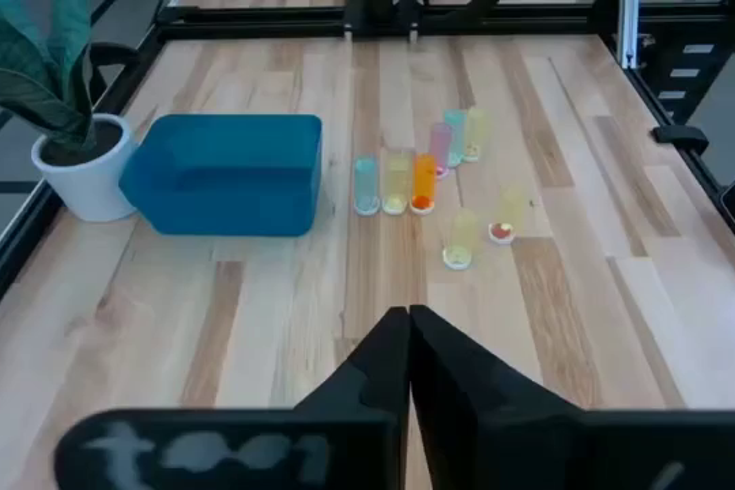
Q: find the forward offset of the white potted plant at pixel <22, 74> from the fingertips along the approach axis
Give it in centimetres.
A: 26 cm forward.
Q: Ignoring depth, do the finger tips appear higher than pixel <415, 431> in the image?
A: Yes.
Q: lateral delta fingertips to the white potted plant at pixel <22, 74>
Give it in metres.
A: Maybe 0.28 m left.
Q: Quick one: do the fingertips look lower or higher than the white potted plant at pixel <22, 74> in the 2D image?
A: In the 2D image, the fingertips appear lower than the white potted plant at pixel <22, 74>.
